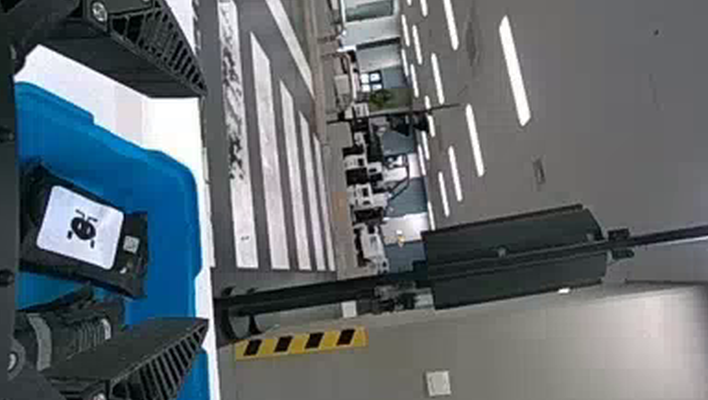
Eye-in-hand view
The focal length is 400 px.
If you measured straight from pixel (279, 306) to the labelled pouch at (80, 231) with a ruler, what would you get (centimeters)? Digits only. 219
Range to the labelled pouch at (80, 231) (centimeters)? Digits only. 34
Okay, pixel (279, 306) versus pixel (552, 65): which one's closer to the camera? pixel (279, 306)
